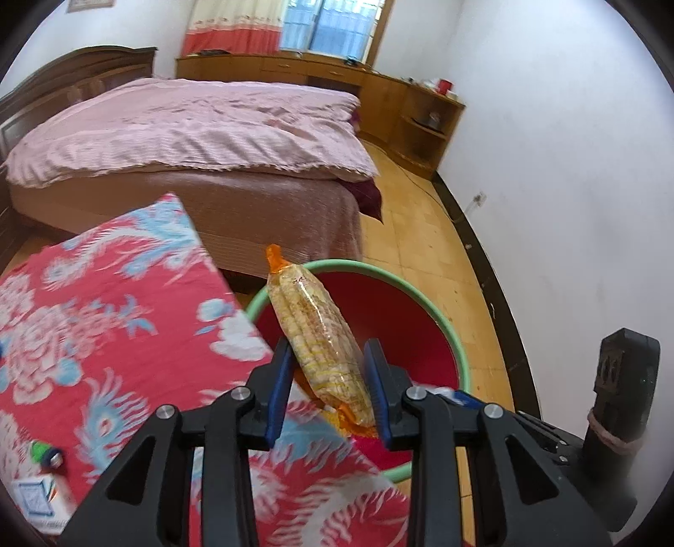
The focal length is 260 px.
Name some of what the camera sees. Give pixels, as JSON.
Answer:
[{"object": "clear-wrapped corn cob", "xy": [315, 337]}]

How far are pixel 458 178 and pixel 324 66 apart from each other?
1.84 m

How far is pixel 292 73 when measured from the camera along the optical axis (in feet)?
6.86

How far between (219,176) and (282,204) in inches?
7.15

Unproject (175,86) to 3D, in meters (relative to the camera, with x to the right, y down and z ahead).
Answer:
(-1.242, -1.508, 1.320)

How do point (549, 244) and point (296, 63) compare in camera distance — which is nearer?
point (549, 244)

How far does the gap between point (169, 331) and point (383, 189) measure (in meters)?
1.76

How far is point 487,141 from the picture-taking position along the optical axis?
1320 mm

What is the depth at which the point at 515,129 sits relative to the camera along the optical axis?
40.72 inches

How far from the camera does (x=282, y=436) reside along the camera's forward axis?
15.0 cm

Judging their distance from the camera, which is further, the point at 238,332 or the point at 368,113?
the point at 368,113

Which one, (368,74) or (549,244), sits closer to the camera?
(549,244)

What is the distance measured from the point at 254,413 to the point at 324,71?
2997mm

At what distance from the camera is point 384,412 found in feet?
0.23

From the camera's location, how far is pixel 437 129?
1.94 m

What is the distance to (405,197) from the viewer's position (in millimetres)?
1747

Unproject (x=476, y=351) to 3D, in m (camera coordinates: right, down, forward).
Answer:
(0.597, 0.306, 0.939)

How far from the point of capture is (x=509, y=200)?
1.11m
